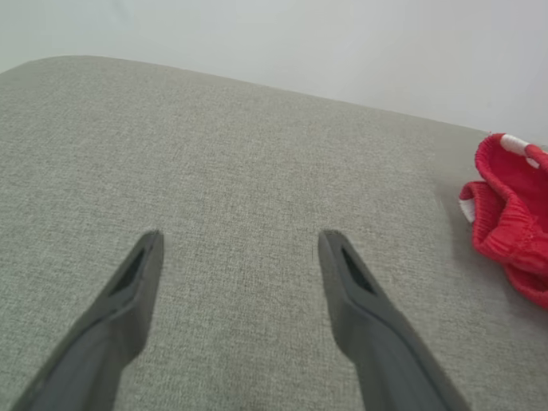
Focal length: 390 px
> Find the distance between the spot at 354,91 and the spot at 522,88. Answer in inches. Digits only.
9.7
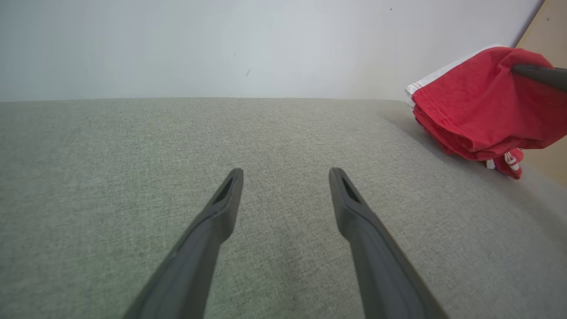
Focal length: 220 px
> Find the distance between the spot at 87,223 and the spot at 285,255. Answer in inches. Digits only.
4.3
